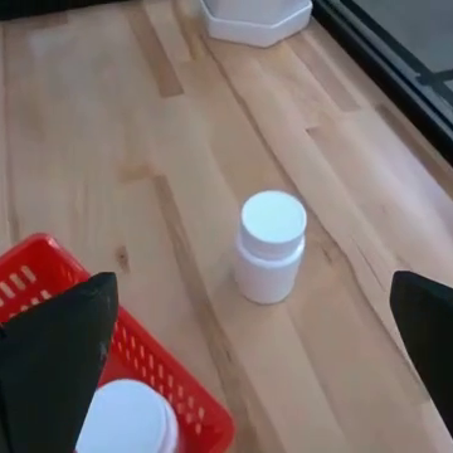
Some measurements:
Would moving the gripper to the right take it away from the red basket at (37, 269)? True or false?
True

With the bottle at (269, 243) as the reference, is the red basket at (37, 269) to its left or right in the image?
left

Looking at this image, if the gripper moves 5.2 cm forward, will the fingertips stop short of the bottle? True or false?
True

Would going 20 cm forward leave the gripper's fingertips short of the red basket at (37, 269)? True or false?
False

